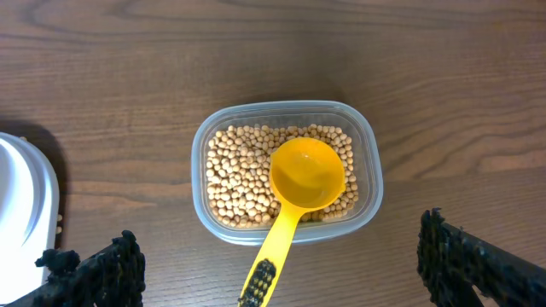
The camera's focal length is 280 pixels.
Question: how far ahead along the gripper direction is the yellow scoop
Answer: Approx. 5.8 inches.

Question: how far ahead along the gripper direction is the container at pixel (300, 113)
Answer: Approx. 7.0 inches.

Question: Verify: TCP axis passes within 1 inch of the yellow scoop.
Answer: No.

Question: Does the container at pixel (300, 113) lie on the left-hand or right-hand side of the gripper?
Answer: Right.

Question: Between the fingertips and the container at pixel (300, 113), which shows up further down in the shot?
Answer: The fingertips.

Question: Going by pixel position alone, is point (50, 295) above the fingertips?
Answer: No.

